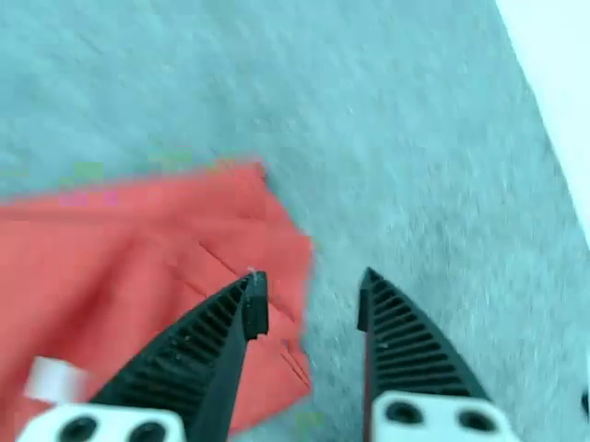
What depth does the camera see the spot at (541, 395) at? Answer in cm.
roughly 34.0 cm

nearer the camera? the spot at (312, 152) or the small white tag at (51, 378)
the small white tag at (51, 378)

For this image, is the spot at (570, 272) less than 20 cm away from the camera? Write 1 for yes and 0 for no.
0

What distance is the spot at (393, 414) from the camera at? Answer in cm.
roughly 7.4 cm

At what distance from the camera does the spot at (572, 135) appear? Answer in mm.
roughly 428 mm

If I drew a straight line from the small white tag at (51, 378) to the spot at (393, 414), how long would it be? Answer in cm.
roughly 18.4 cm

